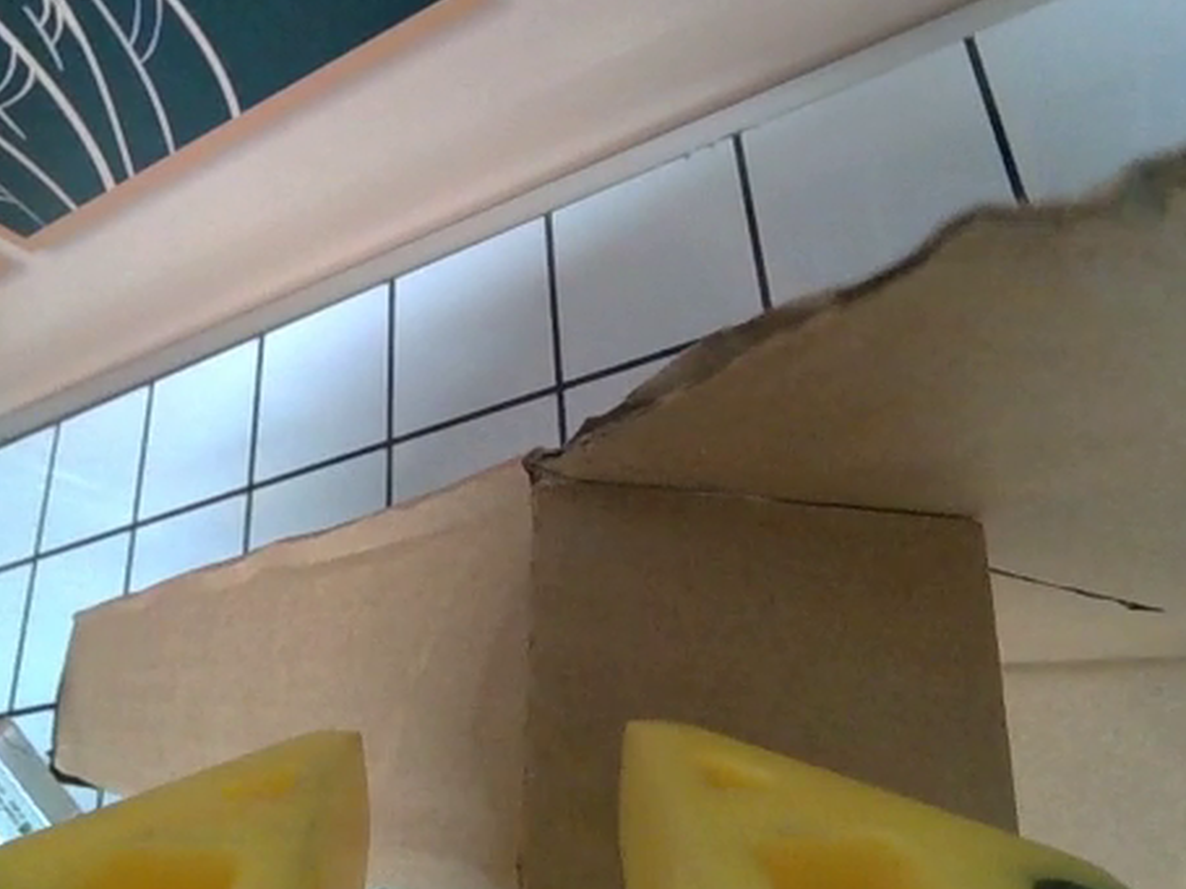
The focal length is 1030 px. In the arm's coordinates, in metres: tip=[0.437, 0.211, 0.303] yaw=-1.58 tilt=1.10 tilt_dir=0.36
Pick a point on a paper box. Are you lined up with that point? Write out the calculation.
Paper box: pixel (746, 559)
Spot straight below the gripper: (584, 803)
Error right in the picture: about 0.013 m
Error up in the picture: about 0.029 m
Picture right, in the arm's axes = (cos(yaw), sin(yaw)) = (cos(-1.58), sin(-1.58)) = (-0.009, -1.000)
Picture up, in the arm's axes = (-sin(yaw), cos(yaw)) = (1.000, -0.009)
Move = error right * picture right + error up * picture up = 0.013 * (-0.009, -1.000) + 0.029 * (1.000, -0.009) = (0.029, -0.013) m
Goal = tip + move = (0.437, 0.211) + (0.029, -0.013) = (0.466, 0.198) m
Distance to move = sqrt(0.029^2 + (-0.013)^2) = 0.032 m
Lined up (within 0.02 m)? 0.032 >= 0.02, so no
